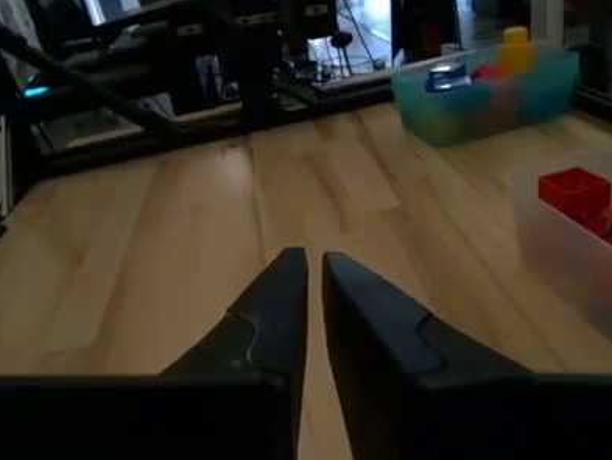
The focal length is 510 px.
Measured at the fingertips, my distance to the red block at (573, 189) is 12.4 in.
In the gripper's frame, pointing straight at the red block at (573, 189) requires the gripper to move down.
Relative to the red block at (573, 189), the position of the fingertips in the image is lower.
